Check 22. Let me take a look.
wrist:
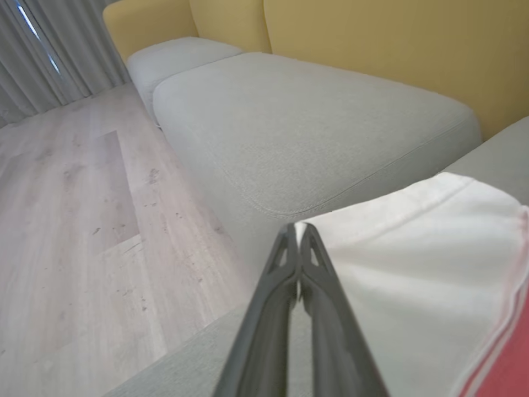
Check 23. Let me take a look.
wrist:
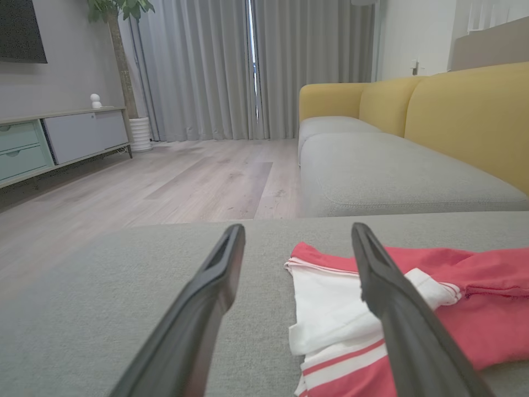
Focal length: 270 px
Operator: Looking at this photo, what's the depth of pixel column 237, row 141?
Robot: 3673 mm
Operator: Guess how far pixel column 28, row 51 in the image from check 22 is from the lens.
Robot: 2570 mm
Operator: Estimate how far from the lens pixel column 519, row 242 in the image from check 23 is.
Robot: 317 mm
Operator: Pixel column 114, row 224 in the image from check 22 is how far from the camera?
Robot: 1090 mm
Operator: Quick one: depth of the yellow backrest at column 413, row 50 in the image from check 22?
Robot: 658 mm
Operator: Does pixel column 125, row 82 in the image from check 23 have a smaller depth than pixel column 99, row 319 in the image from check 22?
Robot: no
